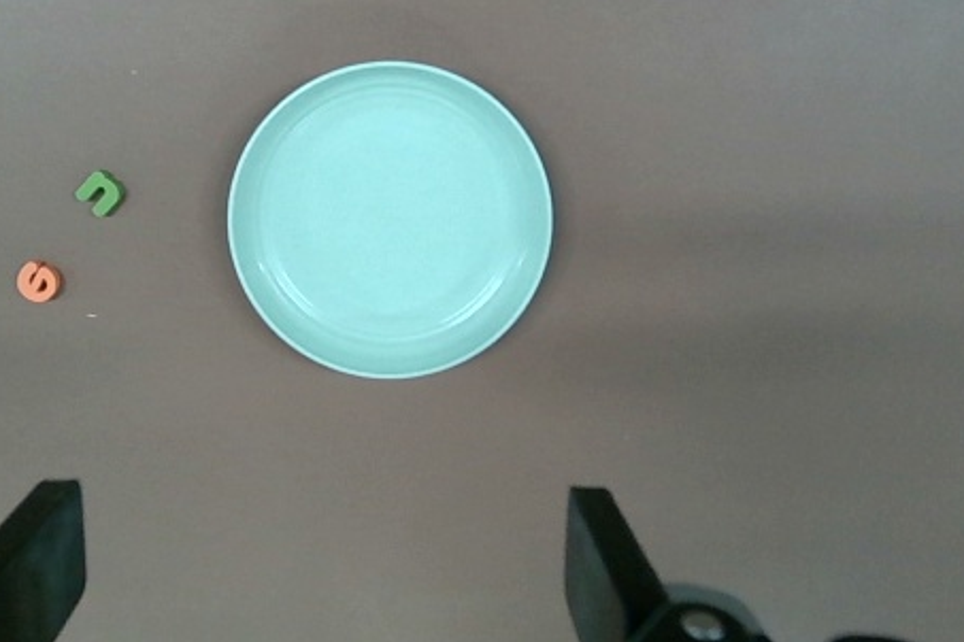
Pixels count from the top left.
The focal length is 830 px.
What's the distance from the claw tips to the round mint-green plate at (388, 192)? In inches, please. About 14 inches from the round mint-green plate at (388, 192).
